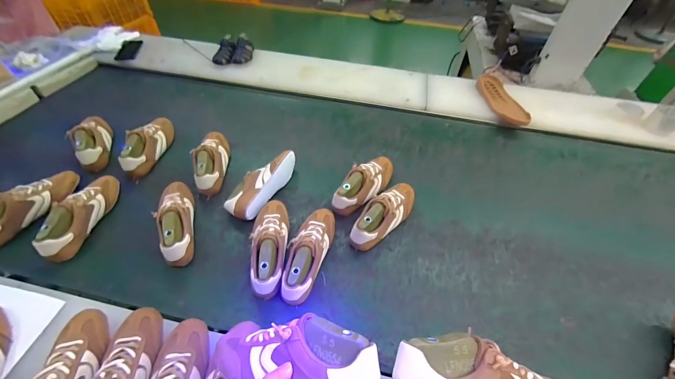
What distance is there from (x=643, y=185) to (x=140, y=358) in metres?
1.354

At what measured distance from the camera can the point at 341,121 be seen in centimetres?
105.5

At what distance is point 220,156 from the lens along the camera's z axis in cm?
84.7

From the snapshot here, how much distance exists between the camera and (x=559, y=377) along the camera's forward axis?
552 millimetres

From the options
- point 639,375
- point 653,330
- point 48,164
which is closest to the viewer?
point 639,375

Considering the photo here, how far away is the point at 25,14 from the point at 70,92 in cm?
38.2

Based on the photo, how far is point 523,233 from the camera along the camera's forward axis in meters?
0.769

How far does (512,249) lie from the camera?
73.6 centimetres

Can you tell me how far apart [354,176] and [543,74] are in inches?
38.20

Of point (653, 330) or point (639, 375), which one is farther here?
point (653, 330)

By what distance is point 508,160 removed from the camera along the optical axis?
0.975 meters

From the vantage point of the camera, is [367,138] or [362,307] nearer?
[362,307]

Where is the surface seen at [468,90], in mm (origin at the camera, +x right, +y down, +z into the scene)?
(507, -384, 1153)

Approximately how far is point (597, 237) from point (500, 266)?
290 millimetres

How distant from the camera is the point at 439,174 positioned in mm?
904

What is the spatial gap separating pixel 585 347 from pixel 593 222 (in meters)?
0.358

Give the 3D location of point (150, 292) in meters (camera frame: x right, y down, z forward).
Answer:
(-0.392, 0.217, 0.624)

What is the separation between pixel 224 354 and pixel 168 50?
1290mm

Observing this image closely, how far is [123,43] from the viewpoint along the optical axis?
50.14 inches

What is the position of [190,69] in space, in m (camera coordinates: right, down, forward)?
(-0.609, -0.499, 1.234)

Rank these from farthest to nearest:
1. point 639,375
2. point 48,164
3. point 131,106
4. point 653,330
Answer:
point 131,106 → point 48,164 → point 653,330 → point 639,375

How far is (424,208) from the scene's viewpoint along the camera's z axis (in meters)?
0.811
